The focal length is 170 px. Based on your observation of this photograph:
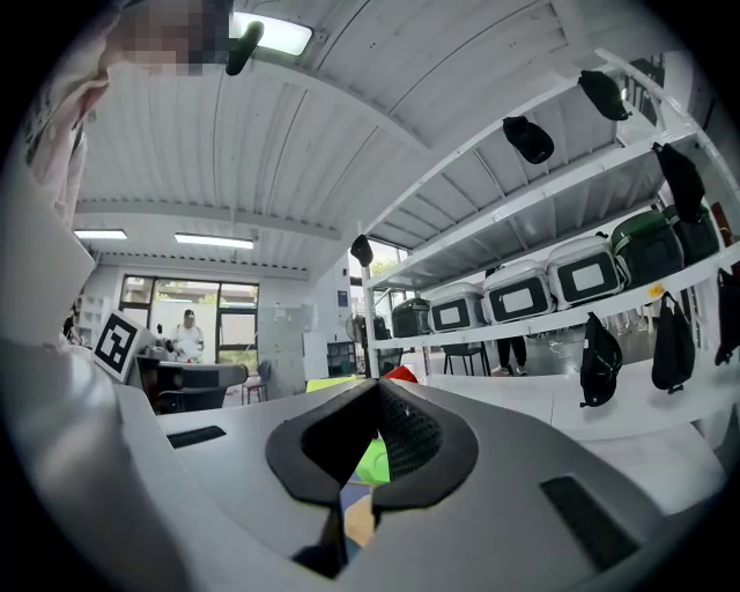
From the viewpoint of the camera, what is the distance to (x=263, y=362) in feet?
9.20

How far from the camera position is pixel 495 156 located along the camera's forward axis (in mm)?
678

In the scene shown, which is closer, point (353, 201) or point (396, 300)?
point (353, 201)

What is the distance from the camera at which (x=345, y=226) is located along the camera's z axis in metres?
2.75

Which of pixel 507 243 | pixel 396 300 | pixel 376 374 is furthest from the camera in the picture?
pixel 396 300

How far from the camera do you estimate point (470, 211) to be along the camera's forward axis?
115.9 cm

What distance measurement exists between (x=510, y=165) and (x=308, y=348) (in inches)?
160.82

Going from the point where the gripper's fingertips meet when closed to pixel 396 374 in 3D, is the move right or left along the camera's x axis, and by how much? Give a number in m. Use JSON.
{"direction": "right", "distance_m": 0.037}

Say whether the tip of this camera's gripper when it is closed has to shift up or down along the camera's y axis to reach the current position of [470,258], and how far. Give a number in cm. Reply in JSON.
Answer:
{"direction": "up", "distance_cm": 27.3}

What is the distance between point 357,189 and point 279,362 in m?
3.38

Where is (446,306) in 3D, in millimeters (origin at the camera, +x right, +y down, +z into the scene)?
(364, 69, 905)

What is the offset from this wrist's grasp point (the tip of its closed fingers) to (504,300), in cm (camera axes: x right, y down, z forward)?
(54.7, -2.8, 55.4)

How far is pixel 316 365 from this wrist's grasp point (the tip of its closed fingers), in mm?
3949

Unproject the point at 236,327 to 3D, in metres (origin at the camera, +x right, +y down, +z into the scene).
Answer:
(-3.137, 0.741, 3.187)

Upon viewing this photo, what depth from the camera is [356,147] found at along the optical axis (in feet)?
4.84

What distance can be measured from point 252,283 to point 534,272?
15.630 feet

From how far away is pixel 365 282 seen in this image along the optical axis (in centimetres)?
124.3

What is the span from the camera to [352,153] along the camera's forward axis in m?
1.54

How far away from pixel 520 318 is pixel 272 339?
381.3 cm

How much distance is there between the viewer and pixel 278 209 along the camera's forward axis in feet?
6.96

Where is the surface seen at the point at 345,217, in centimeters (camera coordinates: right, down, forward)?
(-52.9, -118.8, 257.0)

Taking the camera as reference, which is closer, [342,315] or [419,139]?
[419,139]

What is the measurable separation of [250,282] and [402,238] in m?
3.87

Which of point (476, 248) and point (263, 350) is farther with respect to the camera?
point (263, 350)

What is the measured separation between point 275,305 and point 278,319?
384 mm

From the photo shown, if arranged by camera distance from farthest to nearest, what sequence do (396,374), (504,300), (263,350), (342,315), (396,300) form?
(396,300) > (342,315) > (263,350) > (504,300) > (396,374)

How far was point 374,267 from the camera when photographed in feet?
19.61
